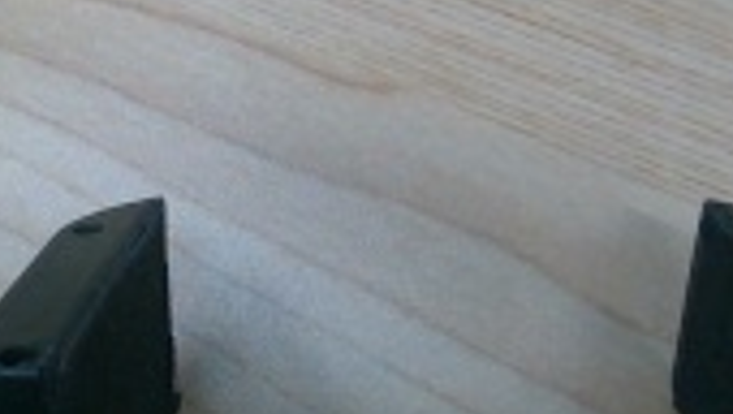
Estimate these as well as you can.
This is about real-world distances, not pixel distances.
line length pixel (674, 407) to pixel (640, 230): 24 mm
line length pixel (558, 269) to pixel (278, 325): 36 mm
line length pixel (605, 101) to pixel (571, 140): 9 mm
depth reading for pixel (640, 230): 122 mm
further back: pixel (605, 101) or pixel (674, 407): pixel (605, 101)
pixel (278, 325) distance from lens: 114 mm
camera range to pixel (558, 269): 119 mm
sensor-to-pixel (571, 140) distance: 129 mm
